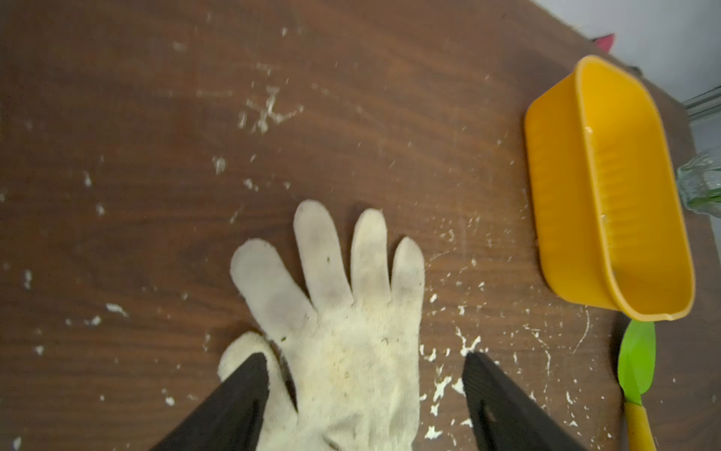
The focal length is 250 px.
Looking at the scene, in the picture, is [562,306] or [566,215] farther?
[562,306]

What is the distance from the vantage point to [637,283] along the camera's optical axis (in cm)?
29.0

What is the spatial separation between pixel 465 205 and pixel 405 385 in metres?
0.158

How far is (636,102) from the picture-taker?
0.298m

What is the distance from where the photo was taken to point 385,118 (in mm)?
227

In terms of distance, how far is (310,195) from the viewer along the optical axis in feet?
0.619

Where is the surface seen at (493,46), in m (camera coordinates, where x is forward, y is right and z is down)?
(0.307, 0.159, -0.201)

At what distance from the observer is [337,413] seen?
169 mm

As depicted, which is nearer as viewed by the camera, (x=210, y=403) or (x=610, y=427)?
(x=210, y=403)

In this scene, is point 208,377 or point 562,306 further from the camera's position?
point 562,306

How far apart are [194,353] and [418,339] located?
15.4 centimetres

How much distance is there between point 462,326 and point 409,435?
3.47 inches

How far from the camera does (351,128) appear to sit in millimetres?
212

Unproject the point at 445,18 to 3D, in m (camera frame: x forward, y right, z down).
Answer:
(0.281, 0.091, -0.212)

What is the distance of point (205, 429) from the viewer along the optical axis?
0.060m

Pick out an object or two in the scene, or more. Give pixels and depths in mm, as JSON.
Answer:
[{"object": "white knit glove", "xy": [351, 312], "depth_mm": 176}]

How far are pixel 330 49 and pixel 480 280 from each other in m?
0.236

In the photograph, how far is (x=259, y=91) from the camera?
186 millimetres
